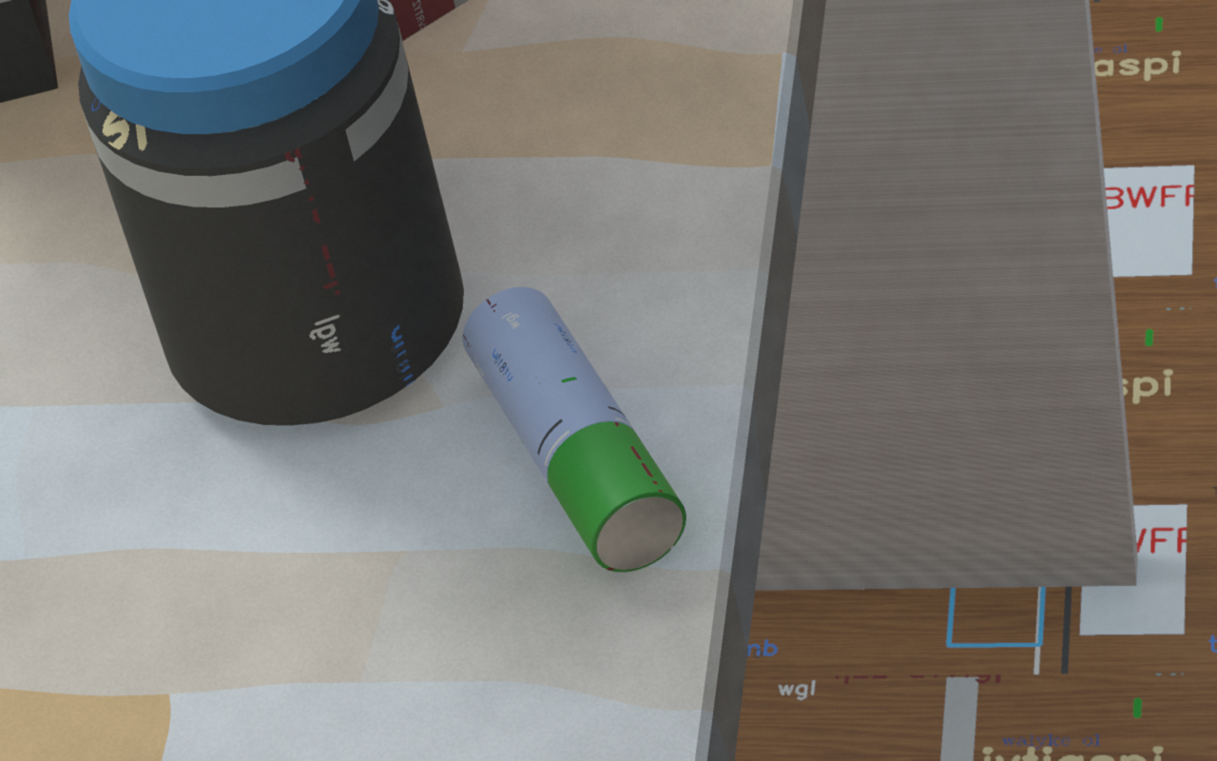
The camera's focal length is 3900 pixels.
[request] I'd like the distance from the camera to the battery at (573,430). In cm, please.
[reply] 79.5 cm
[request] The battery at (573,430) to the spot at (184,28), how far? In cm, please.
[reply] 11.3 cm
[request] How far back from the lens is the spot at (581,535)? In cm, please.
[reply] 78.8 cm
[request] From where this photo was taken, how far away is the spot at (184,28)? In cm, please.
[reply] 77.7 cm
